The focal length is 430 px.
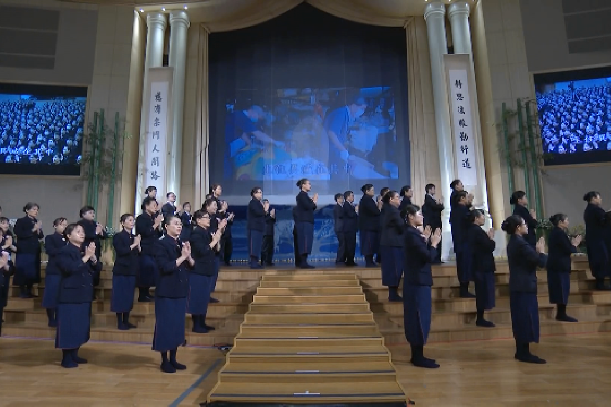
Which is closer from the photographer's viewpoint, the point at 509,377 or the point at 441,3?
the point at 509,377

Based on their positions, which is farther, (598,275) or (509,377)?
(598,275)

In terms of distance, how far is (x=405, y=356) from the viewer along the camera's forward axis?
13.7 feet

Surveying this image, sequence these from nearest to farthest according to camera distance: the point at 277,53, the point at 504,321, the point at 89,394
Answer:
the point at 89,394, the point at 504,321, the point at 277,53

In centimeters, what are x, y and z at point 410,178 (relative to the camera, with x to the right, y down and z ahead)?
(241, -57, 995)

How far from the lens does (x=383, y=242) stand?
5254mm

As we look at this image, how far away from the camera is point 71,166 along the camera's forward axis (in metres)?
8.94

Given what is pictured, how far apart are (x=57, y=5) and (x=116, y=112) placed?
2783 mm

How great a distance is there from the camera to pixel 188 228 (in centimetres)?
662

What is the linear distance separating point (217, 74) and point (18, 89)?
423cm

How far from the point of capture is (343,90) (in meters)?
10.5

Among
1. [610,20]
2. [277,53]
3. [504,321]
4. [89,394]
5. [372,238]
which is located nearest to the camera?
[89,394]

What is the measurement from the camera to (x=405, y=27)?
34.3 ft

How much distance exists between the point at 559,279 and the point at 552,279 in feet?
0.24

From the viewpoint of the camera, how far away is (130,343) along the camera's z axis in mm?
4918

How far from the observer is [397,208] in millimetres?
5309

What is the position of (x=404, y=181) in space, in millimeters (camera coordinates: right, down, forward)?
(2294, -513, 9992)

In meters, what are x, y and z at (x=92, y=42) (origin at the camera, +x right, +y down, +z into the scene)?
(-4.65, -3.51, 9.41)

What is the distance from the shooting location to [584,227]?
806 centimetres

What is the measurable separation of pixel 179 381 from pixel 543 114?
8430 millimetres

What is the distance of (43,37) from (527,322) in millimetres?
10428

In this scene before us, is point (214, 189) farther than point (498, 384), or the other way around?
point (214, 189)

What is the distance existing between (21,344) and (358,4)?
942cm
